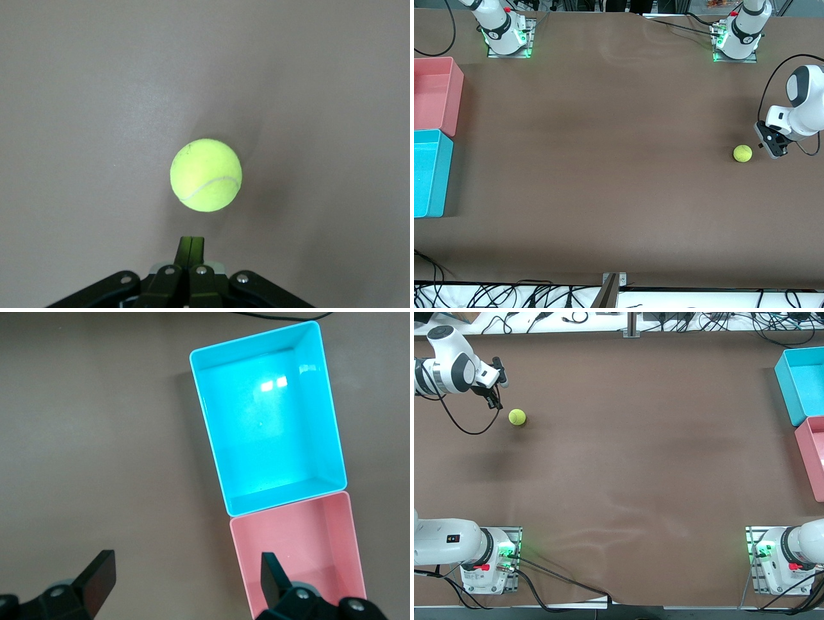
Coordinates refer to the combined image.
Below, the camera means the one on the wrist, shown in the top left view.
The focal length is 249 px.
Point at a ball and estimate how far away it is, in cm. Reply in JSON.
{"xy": [206, 175], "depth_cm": 17.5}
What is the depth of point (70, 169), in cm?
23.0
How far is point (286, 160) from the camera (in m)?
0.241
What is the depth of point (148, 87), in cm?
22.3
